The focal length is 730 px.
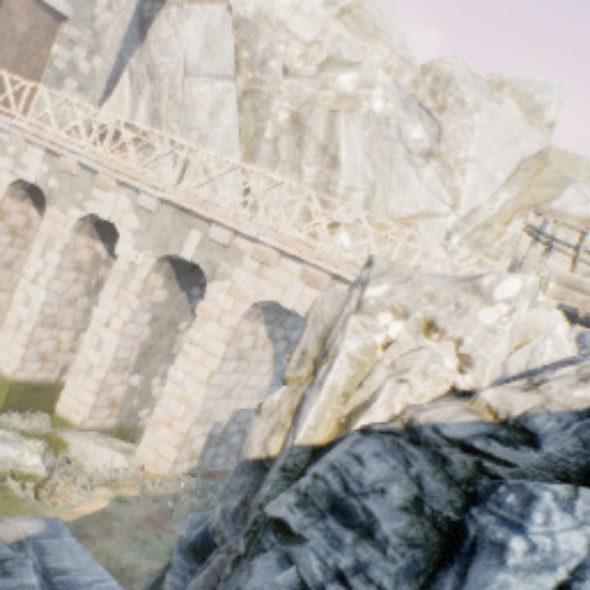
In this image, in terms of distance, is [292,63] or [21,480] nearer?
[21,480]

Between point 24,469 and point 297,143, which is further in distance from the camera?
point 297,143

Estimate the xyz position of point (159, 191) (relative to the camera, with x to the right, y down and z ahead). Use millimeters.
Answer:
(-3576, -2594, 19137)

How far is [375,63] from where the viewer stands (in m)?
39.6

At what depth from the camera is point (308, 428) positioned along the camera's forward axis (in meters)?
7.24

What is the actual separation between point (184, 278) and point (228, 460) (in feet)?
18.1

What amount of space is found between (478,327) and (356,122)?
3018 cm

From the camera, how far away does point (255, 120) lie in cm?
3608

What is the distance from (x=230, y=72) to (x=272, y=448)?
28.9 metres

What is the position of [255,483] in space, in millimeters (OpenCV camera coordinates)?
(-439, 2064, 7881)

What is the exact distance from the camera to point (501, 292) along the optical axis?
7.29 metres

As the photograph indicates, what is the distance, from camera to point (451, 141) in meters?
38.7

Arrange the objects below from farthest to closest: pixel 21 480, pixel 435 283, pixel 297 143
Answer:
pixel 297 143
pixel 21 480
pixel 435 283

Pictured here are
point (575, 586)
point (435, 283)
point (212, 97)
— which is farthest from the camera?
point (212, 97)

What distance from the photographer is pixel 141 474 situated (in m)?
17.8

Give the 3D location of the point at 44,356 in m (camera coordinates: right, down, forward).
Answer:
(-7.72, 1.91, 21.61)

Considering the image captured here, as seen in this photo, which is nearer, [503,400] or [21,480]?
[503,400]

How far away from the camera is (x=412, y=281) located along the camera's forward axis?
8.07 m

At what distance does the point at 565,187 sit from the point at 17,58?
27614 mm

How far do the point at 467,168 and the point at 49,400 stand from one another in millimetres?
23248

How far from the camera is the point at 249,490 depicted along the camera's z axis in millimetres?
7882

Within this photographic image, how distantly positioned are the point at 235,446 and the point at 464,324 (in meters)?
15.3

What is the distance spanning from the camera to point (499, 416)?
242 inches
